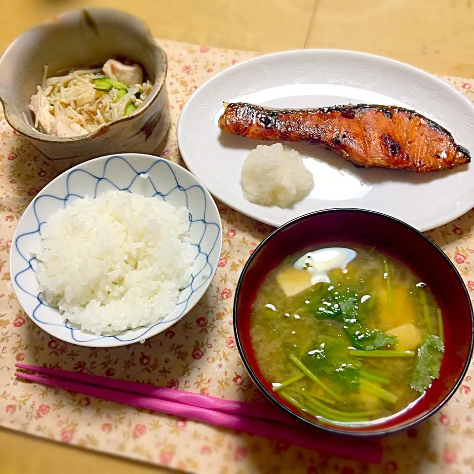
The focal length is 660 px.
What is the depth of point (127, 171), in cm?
39.7
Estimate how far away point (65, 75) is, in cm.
44.4
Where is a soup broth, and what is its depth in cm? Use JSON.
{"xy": [346, 335], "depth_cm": 34.0}
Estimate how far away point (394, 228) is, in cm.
34.5
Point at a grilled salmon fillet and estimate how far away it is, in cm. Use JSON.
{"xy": [355, 134], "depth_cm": 42.9}
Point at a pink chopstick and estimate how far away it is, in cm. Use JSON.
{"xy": [227, 421], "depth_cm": 35.3}
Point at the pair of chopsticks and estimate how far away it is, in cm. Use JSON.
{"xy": [207, 410], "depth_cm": 35.7}
